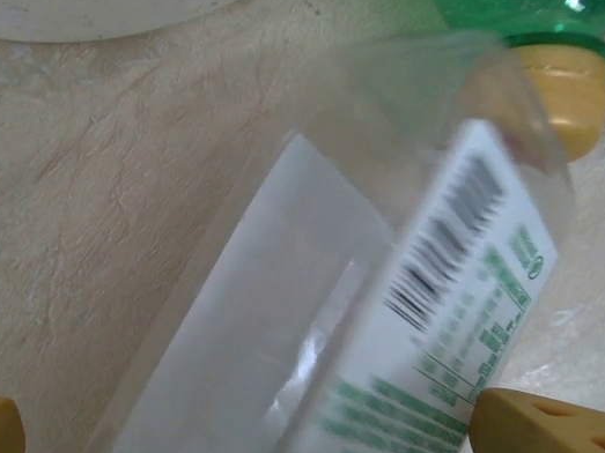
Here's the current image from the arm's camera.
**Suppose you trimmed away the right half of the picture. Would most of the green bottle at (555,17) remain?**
No

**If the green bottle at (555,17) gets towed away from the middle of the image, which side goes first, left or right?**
Right

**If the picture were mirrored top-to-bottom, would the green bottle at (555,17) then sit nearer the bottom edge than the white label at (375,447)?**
Yes

